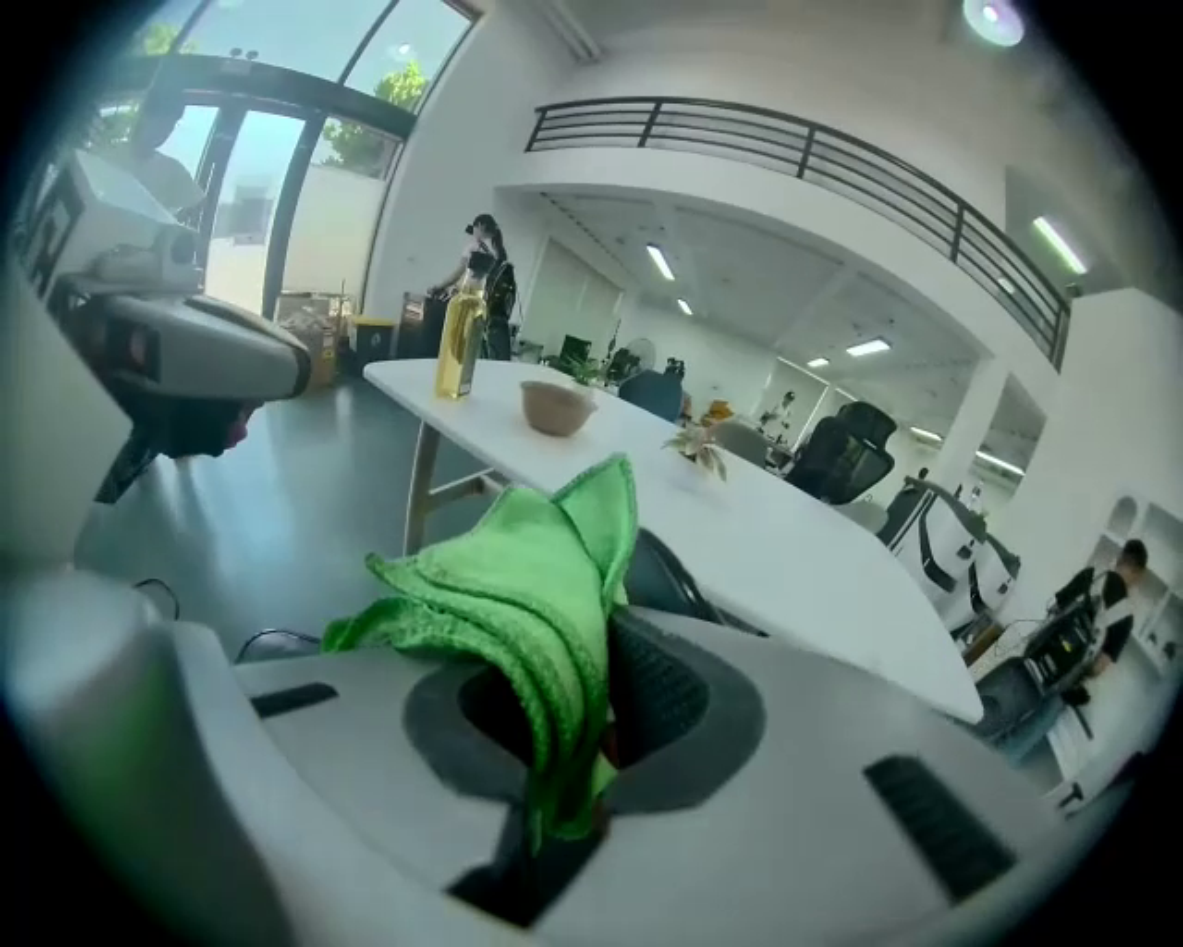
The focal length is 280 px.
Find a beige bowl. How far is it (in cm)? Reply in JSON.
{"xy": [557, 409], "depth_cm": 34.2}
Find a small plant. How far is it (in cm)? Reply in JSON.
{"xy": [692, 442], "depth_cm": 34.0}
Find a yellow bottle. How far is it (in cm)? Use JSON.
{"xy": [463, 341], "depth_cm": 33.4}
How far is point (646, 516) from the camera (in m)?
0.283
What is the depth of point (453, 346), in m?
0.334
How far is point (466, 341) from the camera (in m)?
0.336
